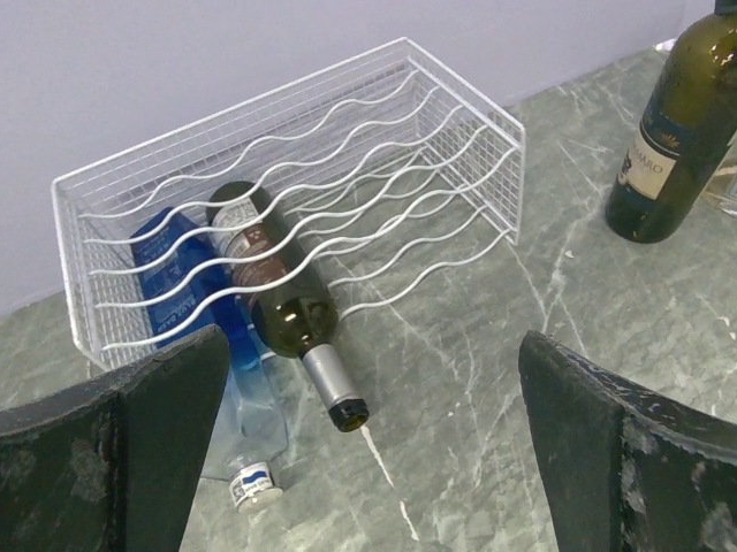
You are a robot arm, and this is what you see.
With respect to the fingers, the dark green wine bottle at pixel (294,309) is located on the left.
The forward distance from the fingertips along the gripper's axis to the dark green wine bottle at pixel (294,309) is 17cm.
